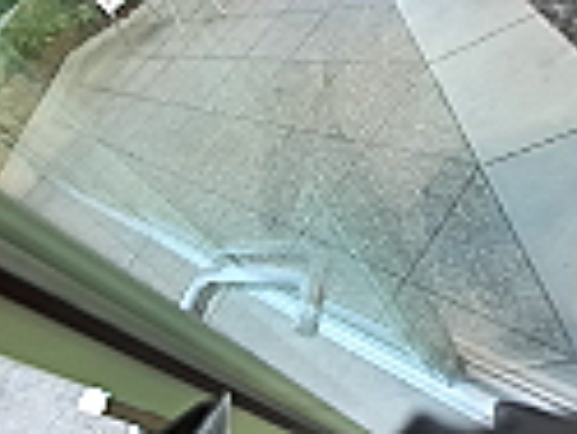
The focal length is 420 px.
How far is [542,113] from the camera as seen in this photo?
1315mm

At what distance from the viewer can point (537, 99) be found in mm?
1344

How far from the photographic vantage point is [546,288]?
3.514ft

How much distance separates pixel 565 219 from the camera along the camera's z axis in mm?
1122

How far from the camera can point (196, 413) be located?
0.401ft

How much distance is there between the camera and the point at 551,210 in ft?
3.789

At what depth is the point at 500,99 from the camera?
1.411 metres

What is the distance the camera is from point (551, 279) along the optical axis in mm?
1077

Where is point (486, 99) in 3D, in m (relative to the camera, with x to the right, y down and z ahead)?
(0.694, -0.413, 1.432)

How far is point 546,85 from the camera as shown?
135.2cm
